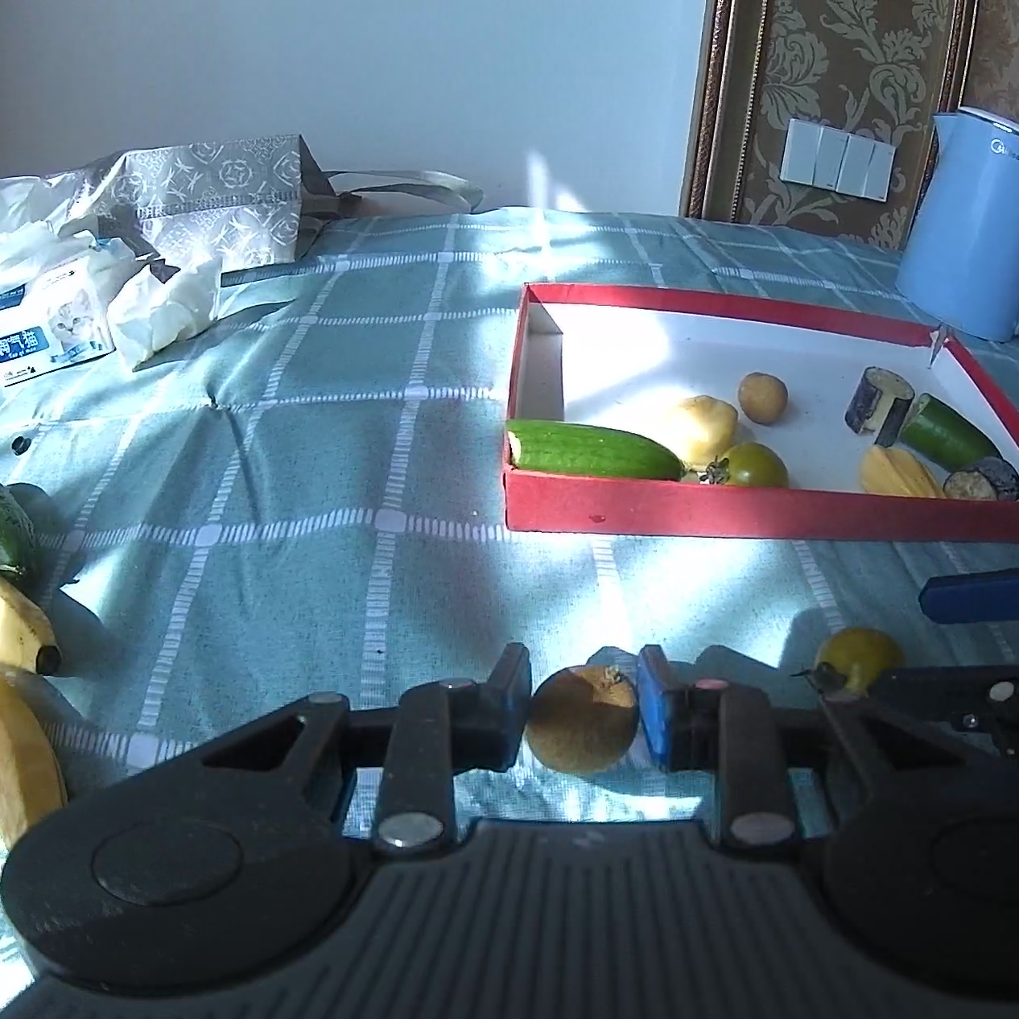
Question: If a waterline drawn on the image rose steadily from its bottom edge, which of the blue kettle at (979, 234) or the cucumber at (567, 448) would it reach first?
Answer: the cucumber

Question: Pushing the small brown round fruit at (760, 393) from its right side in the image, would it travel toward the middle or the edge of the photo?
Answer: the middle

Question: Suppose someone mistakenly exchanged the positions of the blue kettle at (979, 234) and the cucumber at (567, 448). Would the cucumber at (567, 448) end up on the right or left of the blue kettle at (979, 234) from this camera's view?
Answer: right

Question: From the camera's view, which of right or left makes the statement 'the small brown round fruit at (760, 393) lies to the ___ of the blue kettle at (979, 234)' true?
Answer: left

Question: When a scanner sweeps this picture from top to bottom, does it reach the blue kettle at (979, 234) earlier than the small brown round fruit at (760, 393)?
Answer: yes

